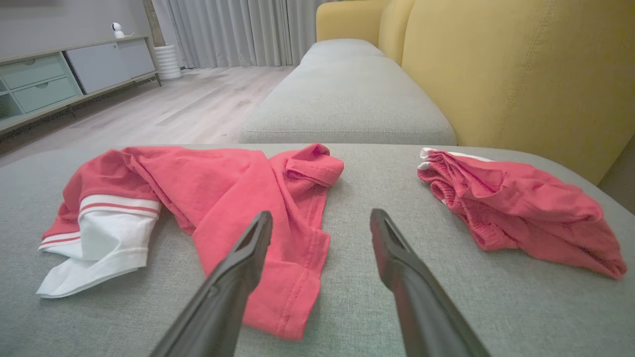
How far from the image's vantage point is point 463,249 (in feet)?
0.722

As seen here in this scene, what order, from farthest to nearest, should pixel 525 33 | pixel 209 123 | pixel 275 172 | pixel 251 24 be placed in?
pixel 251 24
pixel 209 123
pixel 525 33
pixel 275 172

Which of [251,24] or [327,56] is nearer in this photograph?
[327,56]

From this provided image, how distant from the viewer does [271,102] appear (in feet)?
2.307

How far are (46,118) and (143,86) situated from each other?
1083 millimetres

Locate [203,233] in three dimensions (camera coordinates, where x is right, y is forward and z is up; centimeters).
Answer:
(-9.2, 19.5, -2.8)

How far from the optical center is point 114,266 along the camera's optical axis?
0.619 ft

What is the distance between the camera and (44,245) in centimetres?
23.4

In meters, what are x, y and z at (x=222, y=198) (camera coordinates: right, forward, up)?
(-0.082, 0.211, 0.000)

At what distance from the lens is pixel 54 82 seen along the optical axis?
1.603m

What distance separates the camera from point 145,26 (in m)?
2.661

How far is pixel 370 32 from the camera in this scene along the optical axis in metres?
2.322

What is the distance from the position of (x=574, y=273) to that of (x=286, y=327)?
244 mm

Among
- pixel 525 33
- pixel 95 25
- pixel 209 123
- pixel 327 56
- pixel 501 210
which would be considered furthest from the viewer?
pixel 95 25

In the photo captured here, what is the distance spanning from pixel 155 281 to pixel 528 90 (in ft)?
2.115

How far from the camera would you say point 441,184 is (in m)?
0.264

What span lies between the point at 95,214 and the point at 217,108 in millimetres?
1894

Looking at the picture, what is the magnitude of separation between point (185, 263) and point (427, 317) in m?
0.213

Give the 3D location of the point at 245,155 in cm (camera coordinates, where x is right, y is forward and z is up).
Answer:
(-7.8, 26.2, 4.6)

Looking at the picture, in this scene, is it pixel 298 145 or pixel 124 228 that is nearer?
pixel 124 228

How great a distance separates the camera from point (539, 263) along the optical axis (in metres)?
0.207

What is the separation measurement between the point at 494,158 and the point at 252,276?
0.435 m

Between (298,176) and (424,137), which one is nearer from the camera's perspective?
(298,176)
